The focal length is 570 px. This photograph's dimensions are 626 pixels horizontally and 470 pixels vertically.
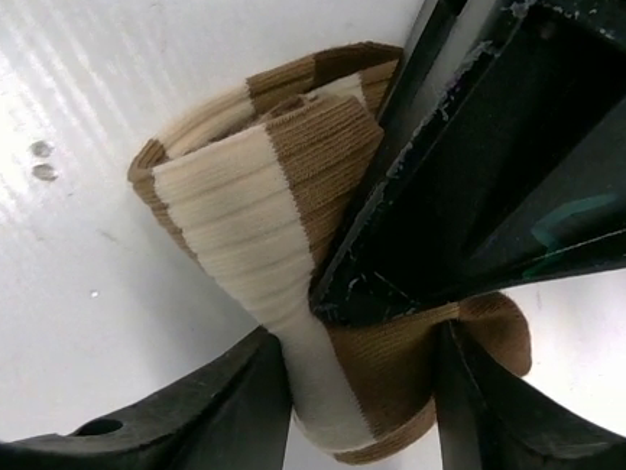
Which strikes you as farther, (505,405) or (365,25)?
(365,25)

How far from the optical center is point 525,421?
0.244 feet

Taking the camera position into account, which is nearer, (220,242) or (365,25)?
(220,242)

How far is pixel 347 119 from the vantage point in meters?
0.115

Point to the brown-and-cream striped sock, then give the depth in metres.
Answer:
[250,208], 0.115 metres

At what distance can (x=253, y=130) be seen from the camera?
0.364 feet

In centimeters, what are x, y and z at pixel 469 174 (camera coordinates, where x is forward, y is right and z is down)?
(9.8, 2.8, -1.1)

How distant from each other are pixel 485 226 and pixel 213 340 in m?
0.082

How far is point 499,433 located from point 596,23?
5.6 centimetres

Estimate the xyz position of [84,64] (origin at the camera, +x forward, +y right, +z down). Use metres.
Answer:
(0.139, -0.052, -0.039)

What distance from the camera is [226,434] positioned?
0.240 ft

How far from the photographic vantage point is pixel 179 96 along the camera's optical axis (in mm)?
145

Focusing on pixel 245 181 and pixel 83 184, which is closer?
pixel 245 181

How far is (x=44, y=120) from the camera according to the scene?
13.8cm

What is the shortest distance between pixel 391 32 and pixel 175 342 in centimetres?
10.1

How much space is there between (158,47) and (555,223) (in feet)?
0.329

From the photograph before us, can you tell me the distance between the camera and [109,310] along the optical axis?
0.147 m

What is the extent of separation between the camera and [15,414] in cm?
14.4
